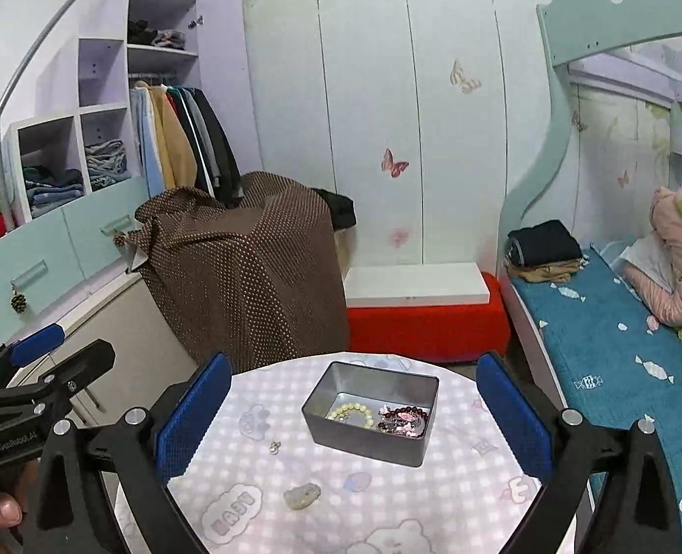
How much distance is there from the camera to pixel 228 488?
294mm

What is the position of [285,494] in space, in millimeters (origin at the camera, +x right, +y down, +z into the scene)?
(-67, 252, 284)

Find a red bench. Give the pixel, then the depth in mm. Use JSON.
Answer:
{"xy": [428, 327], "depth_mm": 1212}

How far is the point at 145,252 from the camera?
0.83 meters

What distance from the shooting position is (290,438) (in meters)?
0.36

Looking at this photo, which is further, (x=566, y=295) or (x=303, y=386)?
(x=566, y=295)

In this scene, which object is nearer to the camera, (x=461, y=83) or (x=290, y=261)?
(x=290, y=261)

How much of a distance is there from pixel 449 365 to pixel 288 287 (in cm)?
88.9

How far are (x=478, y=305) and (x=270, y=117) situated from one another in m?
1.25

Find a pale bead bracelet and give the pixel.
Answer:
(353, 413)

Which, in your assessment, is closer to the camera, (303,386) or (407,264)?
(303,386)

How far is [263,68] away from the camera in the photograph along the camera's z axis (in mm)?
1156

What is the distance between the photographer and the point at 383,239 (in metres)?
1.45

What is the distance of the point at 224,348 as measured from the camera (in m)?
0.92

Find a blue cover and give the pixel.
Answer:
(626, 366)

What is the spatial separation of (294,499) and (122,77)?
51.41 inches

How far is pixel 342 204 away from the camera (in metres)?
1.25

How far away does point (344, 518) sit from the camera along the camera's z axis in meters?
0.25

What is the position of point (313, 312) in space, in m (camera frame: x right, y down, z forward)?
(-0.089, 0.114, 0.988)

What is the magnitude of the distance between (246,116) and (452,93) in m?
0.93

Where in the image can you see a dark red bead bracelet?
[405, 421]

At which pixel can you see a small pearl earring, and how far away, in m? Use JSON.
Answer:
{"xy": [274, 449], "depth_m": 0.347}

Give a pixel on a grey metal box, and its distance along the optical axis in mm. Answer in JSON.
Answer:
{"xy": [373, 435], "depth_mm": 294}
